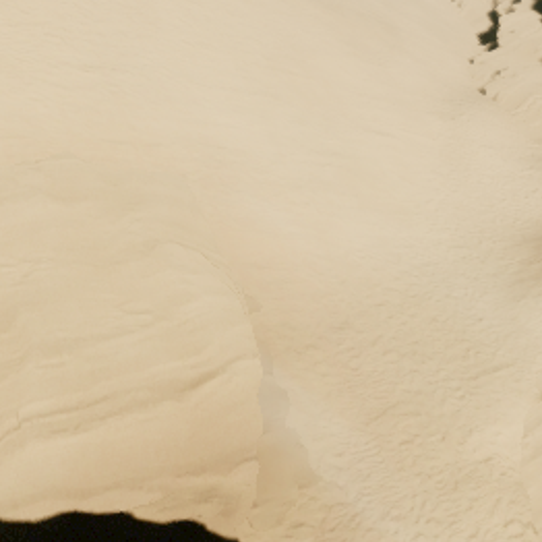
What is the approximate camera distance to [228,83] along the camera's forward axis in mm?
30599

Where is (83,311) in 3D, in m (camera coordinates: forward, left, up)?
(16.75, 4.11, -1.00)

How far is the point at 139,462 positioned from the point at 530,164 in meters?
30.1

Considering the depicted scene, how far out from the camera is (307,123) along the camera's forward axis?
31567 mm

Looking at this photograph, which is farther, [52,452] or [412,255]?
[412,255]

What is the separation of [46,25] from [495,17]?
4392cm

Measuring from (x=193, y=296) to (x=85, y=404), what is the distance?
3.61 m

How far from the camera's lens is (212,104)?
95.7ft

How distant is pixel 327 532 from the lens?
1880 centimetres

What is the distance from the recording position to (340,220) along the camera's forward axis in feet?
92.5

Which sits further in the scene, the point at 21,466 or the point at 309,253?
the point at 309,253

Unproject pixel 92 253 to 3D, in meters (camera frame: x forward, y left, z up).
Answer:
(17.76, 4.13, 0.36)

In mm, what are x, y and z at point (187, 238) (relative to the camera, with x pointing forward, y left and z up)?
(19135, 2073, 811)

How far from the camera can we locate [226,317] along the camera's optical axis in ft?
58.0

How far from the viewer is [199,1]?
3459cm

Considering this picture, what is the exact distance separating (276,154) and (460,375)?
1230 centimetres

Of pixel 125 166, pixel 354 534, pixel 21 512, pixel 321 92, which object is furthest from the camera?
pixel 321 92

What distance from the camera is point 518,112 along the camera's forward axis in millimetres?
42527

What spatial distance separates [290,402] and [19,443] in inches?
340

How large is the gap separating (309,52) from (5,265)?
77.4ft

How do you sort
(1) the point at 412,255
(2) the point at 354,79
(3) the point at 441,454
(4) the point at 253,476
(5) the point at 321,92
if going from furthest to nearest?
(2) the point at 354,79, (5) the point at 321,92, (1) the point at 412,255, (3) the point at 441,454, (4) the point at 253,476

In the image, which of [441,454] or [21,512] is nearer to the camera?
[21,512]

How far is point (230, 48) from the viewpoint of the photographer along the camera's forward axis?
32628mm
